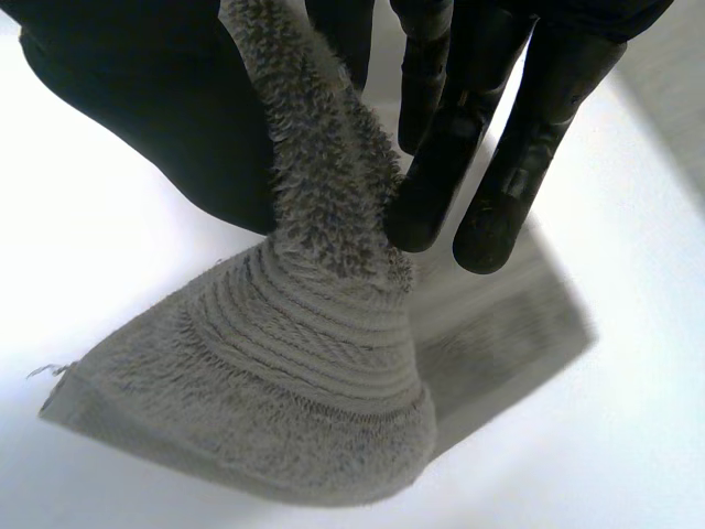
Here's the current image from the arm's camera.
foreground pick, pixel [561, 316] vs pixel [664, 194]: Pixel [561, 316]
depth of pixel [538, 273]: 42 centimeters
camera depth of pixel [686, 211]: 57 centimeters
